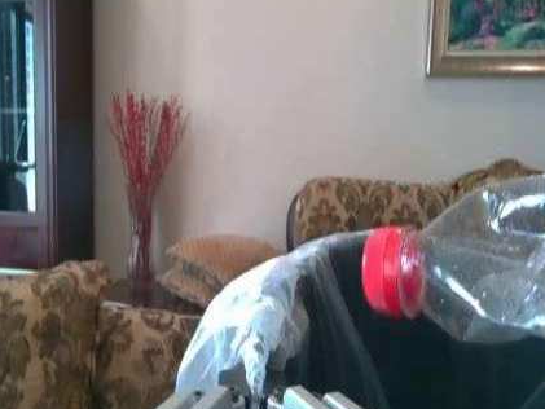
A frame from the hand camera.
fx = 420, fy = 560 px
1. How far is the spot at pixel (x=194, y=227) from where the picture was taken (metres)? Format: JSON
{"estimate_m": 2.31}
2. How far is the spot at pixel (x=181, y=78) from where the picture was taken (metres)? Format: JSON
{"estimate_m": 2.32}
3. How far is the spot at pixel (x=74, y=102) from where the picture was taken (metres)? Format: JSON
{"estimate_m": 2.13}
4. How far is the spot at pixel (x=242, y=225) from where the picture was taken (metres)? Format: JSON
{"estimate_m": 2.31}
